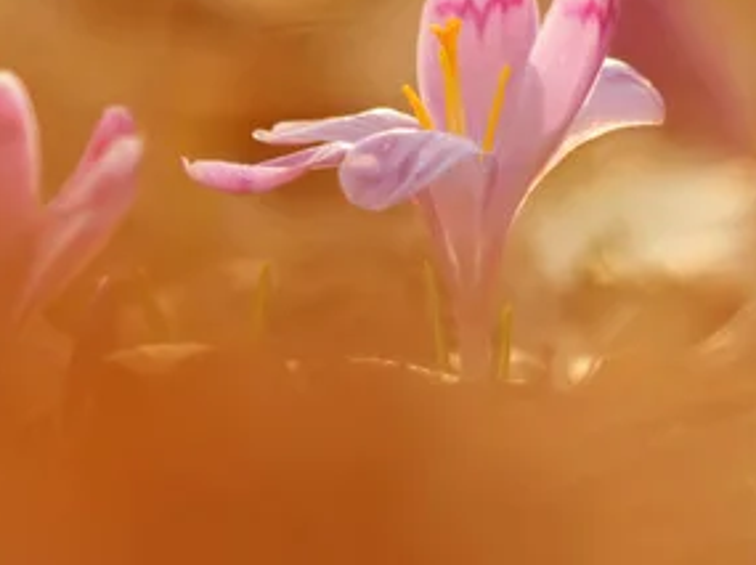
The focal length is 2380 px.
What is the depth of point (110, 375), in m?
0.28
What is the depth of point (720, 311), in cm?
30.8
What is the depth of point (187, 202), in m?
0.33
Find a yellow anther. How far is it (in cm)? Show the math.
Position in the image: (452, 75)
Edges: (446, 22), (457, 133)
Size in the image = sqrt((457 - 446)^2 + (133 - 22)^2) = 112 px
Physical size ≈ 1.3 cm
Distance from the camera = focal length * physical size / size in the image = 2380 * 1.3 / 112 = 27.6 cm
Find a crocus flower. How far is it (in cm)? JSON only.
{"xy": [473, 123], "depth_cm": 28.3}
